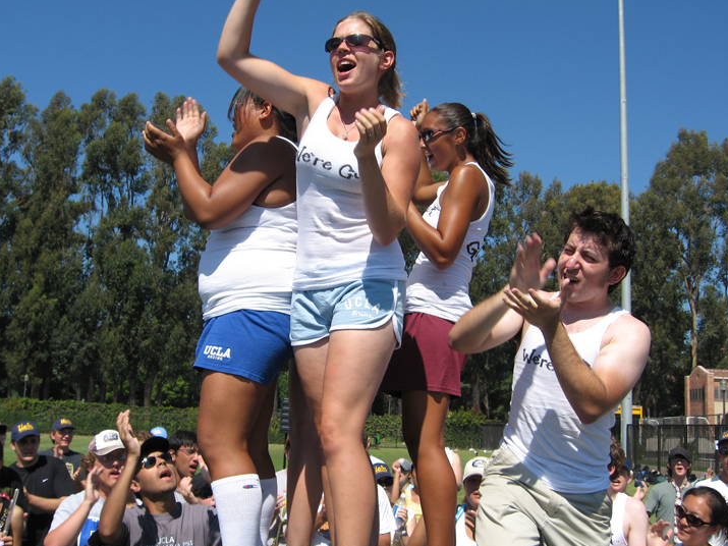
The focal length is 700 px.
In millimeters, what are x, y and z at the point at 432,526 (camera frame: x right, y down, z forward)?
(303, 1126, 3130)

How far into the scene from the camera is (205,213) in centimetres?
303

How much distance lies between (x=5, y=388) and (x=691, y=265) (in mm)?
51427

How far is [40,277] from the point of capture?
43.2m

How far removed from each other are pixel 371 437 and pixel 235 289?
3390 centimetres

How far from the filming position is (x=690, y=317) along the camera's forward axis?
154 ft

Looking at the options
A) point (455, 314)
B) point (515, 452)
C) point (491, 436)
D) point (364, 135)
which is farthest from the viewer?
point (491, 436)

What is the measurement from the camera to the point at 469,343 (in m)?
2.96

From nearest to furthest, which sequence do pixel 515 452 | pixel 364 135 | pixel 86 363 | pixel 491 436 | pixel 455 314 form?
1. pixel 364 135
2. pixel 515 452
3. pixel 455 314
4. pixel 491 436
5. pixel 86 363

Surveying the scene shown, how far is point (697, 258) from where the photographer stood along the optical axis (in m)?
45.8

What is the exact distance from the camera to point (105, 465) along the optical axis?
16.0 ft

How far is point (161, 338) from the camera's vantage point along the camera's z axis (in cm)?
4295

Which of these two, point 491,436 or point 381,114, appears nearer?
point 381,114

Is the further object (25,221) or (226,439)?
(25,221)

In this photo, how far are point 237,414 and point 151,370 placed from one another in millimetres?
43635

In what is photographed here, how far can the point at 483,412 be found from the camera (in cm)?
6106

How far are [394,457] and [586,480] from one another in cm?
2560

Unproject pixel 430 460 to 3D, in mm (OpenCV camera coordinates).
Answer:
(305, 866, 3243)

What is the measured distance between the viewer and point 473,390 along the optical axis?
51.2 m

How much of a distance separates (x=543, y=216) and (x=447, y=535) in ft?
149

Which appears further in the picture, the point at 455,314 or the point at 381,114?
the point at 455,314

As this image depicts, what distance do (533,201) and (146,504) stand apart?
156ft

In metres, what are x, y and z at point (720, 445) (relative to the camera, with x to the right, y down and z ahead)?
(4.12, 2.00, 8.17)
